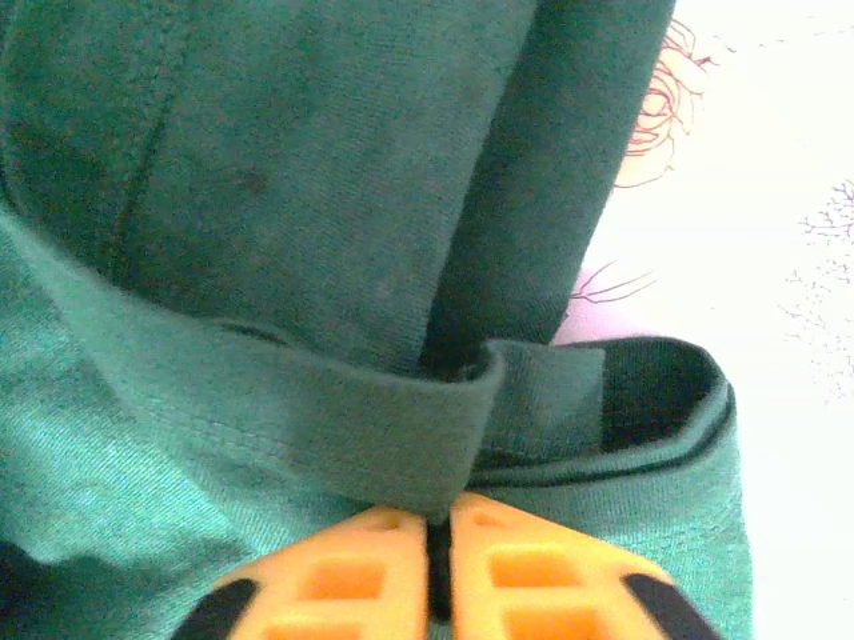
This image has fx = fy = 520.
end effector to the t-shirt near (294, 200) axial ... 2.2 cm
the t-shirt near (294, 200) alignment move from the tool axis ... left 2.5 cm / up 5.2 cm
